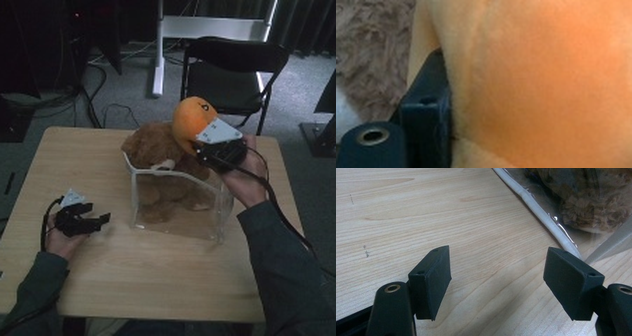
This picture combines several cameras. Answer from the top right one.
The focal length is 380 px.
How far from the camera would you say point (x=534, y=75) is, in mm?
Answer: I'd say 76 millimetres.
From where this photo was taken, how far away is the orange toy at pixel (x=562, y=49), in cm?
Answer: Depth: 7.5 centimetres.
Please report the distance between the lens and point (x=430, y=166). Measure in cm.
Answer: 7.9 centimetres, roughly.
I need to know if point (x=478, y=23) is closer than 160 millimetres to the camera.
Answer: yes
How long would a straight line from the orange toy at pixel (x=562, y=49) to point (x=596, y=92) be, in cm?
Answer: Looks like 1.1 centimetres.
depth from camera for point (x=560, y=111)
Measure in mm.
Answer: That's 76 millimetres.
